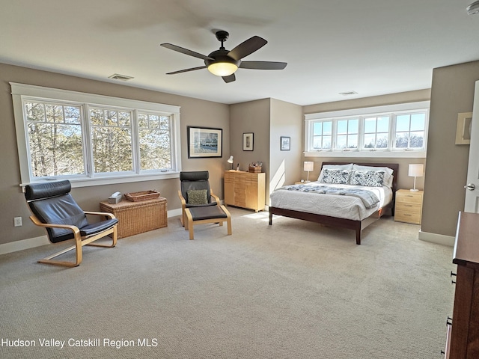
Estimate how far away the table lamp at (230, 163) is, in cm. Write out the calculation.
Edge pixels: (231, 155), (230, 170)
Physical span ≈ 36.3 cm
Apparent span = √((231 - 230)² + (170 - 155)²) = 15 px
Focal length ≈ 250 px
Depth = focal length × physical span / apparent span = 250 × 36.3 / 15 = 605.0 cm
